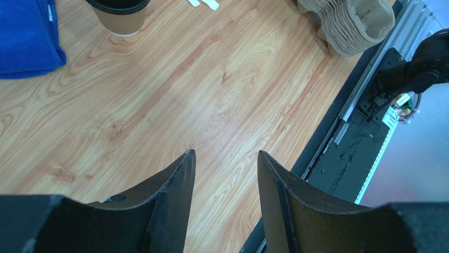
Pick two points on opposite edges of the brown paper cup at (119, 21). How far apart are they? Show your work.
Physical size ≈ 5.8 cm
Edges: (100, 21), (143, 21)
Size in the image = 143 - 100 = 43 px
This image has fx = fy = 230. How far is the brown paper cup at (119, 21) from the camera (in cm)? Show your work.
Distance from the camera = focal length · physical size / size in the image = 230 · 5.8 / 43 = 31.0 cm
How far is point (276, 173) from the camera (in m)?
0.104
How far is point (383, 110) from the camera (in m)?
0.515
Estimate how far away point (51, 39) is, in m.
0.295
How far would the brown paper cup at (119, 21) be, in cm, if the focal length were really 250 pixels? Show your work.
Distance from the camera = focal length · physical size / size in the image = 250 · 5.8 / 43 = 33.7 cm
